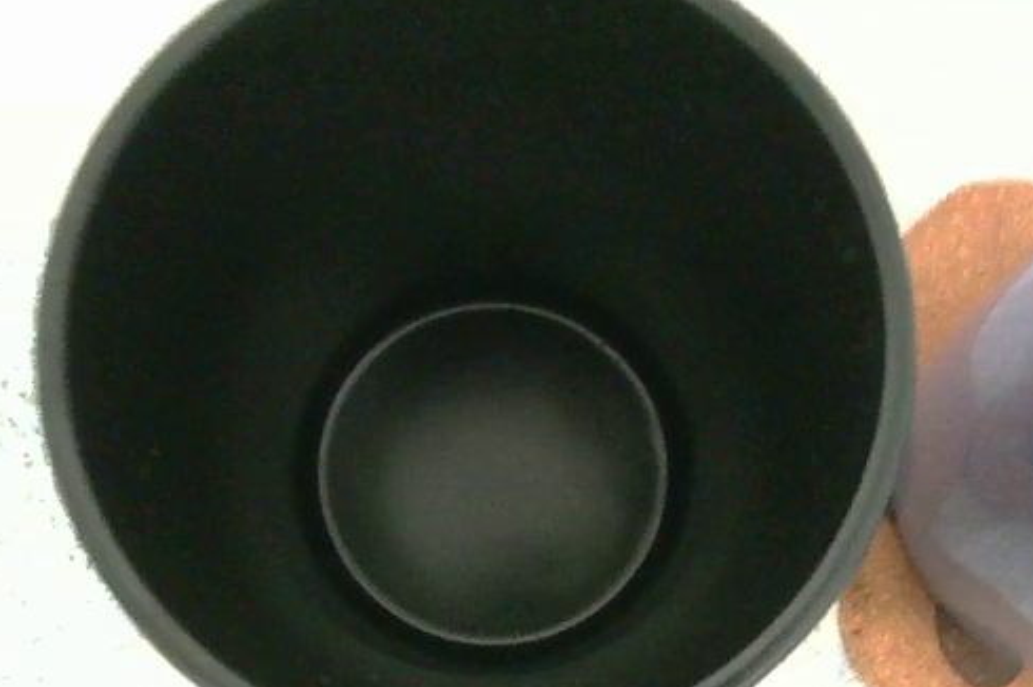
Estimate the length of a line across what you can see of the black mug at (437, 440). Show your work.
Physical span ≈ 7.8 cm
Endpoints: (160, 648), (851, 130)
Span in pixels = √((851 − 160)² + (648 − 130)²) = 864 px
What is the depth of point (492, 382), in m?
0.128
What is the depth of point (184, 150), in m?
0.084
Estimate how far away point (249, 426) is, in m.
0.109
